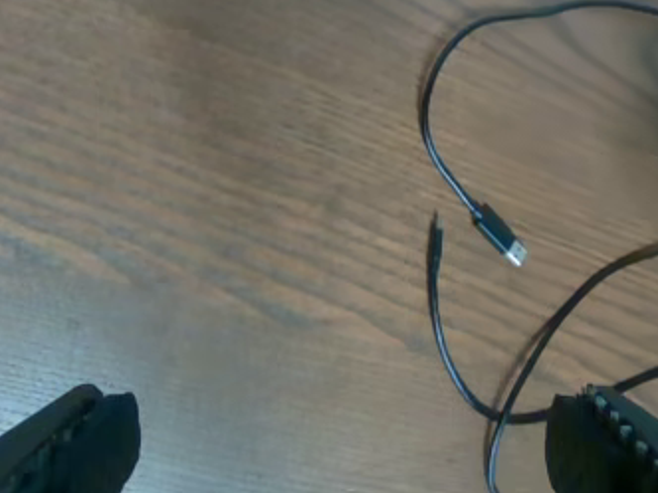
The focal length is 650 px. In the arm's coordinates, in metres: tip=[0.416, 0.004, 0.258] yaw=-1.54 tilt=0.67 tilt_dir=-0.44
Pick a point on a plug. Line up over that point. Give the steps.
Plug: pixel (502, 236)
Where the gripper would land: (174, 318)
Error right in the picture ≈ 0.197 m
Error up in the picture ≈ 0.050 m
Picture right, in the arm's axes = (cos(yaw), sin(yaw)) = (cos(-1.54), sin(-1.54)) = (0.031, -1.000)
Picture up, in the arm's axes = (-sin(yaw), cos(yaw)) = (1.000, 0.031)
Move = error right × picture right + error up × picture up = 0.197 × (0.031, -1.000) + 0.050 × (1.000, 0.031) = (0.056, -0.195) m
New position = tip + move = (0.416, 0.004) + (0.056, -0.195) = (0.472, -0.191) m
Length of the move = √(0.056² + (-0.195)²) = 0.203 m
Lined up before moving (within 0.02 m)? 0.203 ≥ 0.02, so no
